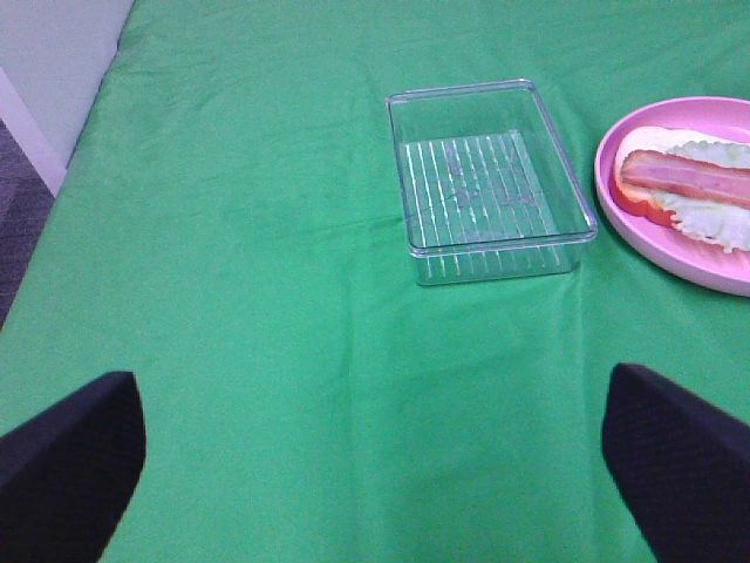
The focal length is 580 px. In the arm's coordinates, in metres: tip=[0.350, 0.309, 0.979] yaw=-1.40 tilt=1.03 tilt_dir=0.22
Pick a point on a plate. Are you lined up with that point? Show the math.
Plate: at (639, 235)
Spot straight below the gripper: below the picture
Offset right in the picture ≈ 0.186 m
Offset up in the picture ≈ 0.227 m
Picture right, in the arm's axes = (cos(yaw), sin(yaw)) = (cos(-1.40), sin(-1.40)) = (0.170, -0.985)
Picture up, in the arm's axes = (-sin(yaw), cos(yaw)) = (0.985, 0.170)
Move = offset right × picture right + offset up × picture up = 0.186 × (0.170, -0.985) + 0.227 × (0.985, 0.170) = (0.255, -0.145) m
Goal = tip + move = (0.350, 0.309) + (0.255, -0.145) = (0.605, 0.164) m
Distance to move = √(0.255² + (-0.145)²) = 0.293 m
Lined up (within 0.02 m)? 0.293 ≥ 0.02, so no
